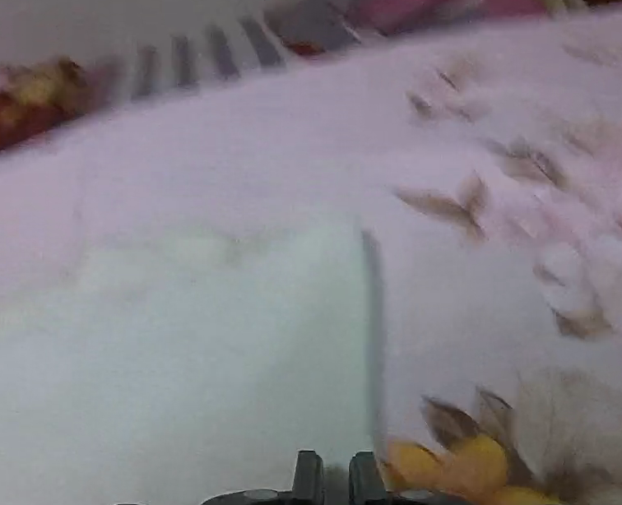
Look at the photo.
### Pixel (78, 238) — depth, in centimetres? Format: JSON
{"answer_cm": 32}

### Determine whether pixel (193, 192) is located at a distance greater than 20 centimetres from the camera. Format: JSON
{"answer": true}

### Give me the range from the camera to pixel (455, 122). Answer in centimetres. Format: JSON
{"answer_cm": 36}

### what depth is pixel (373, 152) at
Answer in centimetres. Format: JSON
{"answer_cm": 34}

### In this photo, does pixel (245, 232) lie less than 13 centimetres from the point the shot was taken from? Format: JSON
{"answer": false}

